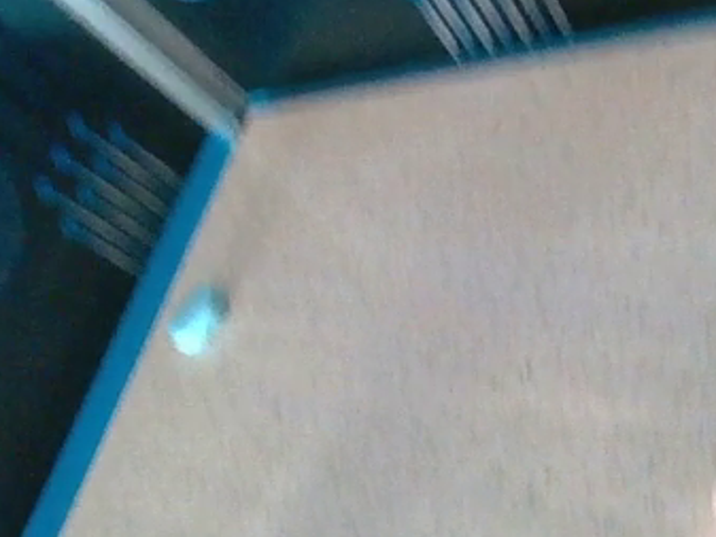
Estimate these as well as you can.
<question>Which is the more distant of point (290, 109) and point (629, 156)?
a: point (629, 156)
b: point (290, 109)</question>
<answer>b</answer>
<question>Which is the more distant of point (47, 181) and point (262, 527)?
a: point (47, 181)
b: point (262, 527)</question>
<answer>a</answer>
<question>Which is the more distant of point (41, 37) and point (374, 406)?
a: point (41, 37)
b: point (374, 406)</question>
<answer>a</answer>
